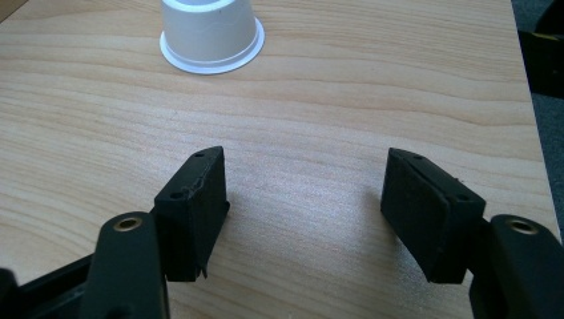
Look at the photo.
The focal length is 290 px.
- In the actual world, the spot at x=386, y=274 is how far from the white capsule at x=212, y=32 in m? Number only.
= 0.118
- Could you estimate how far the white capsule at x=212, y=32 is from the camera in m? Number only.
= 0.126
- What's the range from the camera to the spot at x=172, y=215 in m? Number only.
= 0.064
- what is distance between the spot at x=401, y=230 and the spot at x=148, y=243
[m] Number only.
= 0.065
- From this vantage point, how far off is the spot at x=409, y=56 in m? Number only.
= 0.146
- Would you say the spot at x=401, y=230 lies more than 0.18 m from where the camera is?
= nope
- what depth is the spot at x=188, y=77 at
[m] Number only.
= 0.138
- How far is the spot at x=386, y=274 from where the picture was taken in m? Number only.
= 0.095
